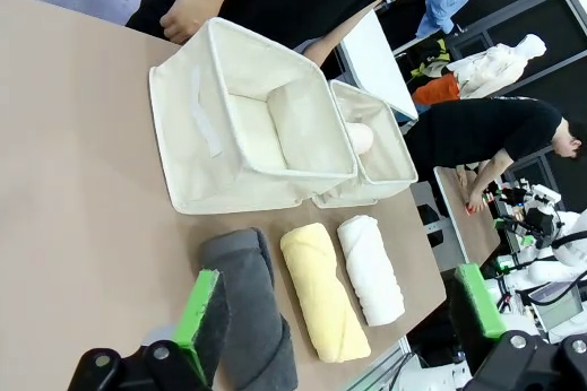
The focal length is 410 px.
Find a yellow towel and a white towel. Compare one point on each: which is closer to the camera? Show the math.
Yellow towel: pixel (338, 338), depth ≈ 56.3 cm
White towel: pixel (371, 271), depth ≈ 73.6 cm
Comparison: 56.3 < 73.6
Closer: yellow towel
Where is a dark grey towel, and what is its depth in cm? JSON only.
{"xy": [258, 358], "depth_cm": 41.8}
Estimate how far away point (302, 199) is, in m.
0.680
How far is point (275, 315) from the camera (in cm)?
45.5
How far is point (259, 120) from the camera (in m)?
0.703
